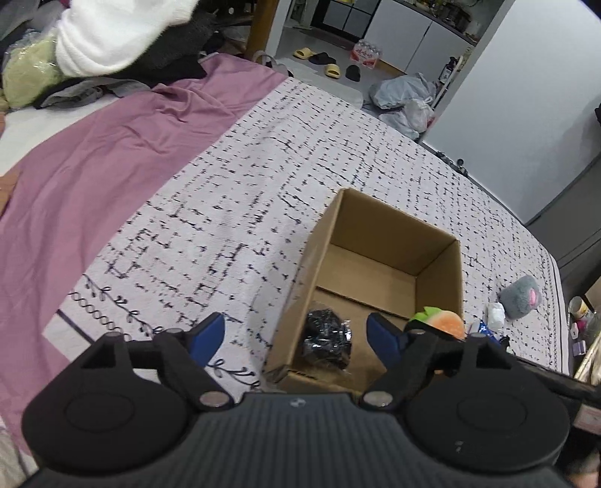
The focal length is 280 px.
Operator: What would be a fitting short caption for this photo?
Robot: Gripper over an open box in a cluttered room
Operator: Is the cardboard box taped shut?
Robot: No, it's open.
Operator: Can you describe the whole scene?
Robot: A dark gripper with blue-tipped fingers reaches over a white cloth with black markings, where an open cardboard box holds a dark item in clear plastic. A purple sheet and a pile of clothes or fabric lie to the left, with a few small items to the right of the box. In the background, slippers and plastic bags sit on the floor near white cabinets.
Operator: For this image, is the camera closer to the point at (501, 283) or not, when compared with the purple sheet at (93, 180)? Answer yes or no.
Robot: No
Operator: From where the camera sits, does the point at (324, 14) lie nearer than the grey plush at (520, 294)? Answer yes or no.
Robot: No
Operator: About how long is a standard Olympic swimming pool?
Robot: 50 metres
